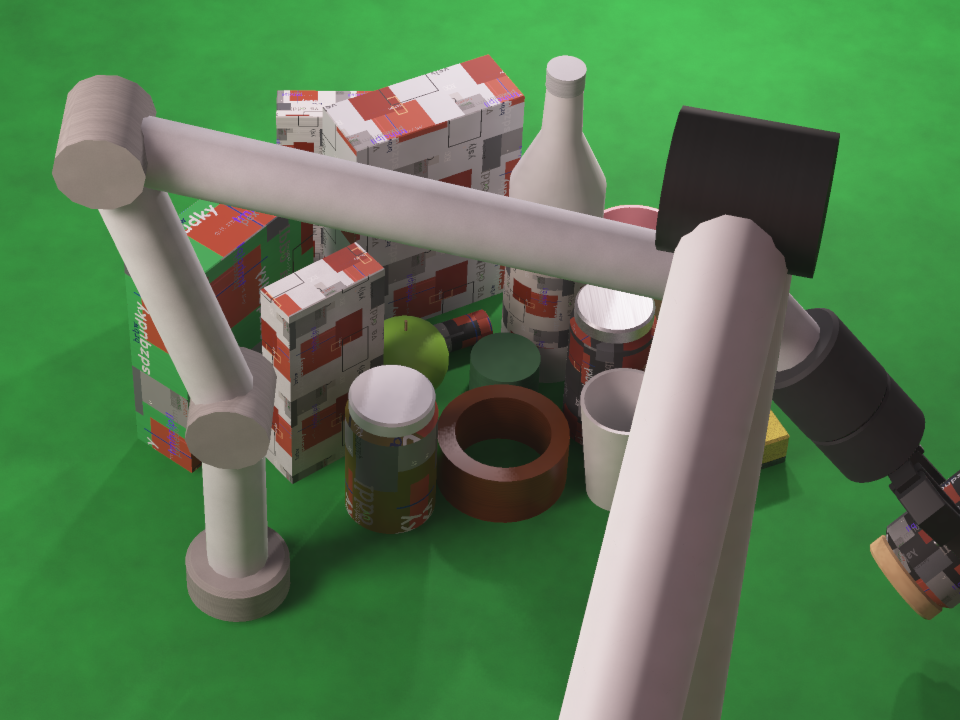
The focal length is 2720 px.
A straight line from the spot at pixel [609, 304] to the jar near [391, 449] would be 0.21m long.
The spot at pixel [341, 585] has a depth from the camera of 2.08m.
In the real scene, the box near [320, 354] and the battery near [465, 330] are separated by 0.21m, point to point.
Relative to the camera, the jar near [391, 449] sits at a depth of 2.04m.
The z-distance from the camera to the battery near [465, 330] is 2.25m.
